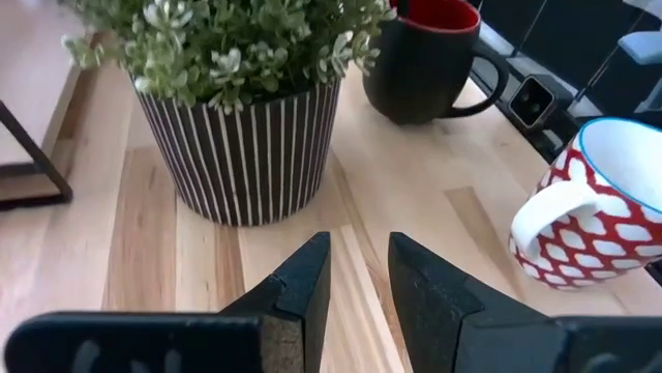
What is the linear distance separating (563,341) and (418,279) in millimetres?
41

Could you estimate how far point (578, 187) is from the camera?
0.191m

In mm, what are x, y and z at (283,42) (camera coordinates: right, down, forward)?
(-23, -68, 155)

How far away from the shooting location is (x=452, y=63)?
295 millimetres

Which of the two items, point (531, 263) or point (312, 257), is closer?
point (312, 257)

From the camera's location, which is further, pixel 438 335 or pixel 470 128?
pixel 470 128

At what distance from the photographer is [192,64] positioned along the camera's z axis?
0.458 feet

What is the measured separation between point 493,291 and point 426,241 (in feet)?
0.681

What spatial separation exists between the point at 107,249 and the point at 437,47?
300 mm

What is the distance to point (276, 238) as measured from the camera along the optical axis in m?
0.256

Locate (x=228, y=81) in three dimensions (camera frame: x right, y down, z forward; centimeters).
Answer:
(-4.5, -4.7, 14.4)

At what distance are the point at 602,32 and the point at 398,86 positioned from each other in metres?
2.316

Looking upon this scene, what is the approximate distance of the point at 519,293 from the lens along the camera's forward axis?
24.8cm

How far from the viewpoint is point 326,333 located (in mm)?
215

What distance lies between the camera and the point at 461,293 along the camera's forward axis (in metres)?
0.066

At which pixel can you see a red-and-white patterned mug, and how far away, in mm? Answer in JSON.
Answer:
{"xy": [590, 208], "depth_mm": 191}

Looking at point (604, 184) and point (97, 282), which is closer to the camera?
point (604, 184)

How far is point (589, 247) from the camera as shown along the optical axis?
0.662 ft
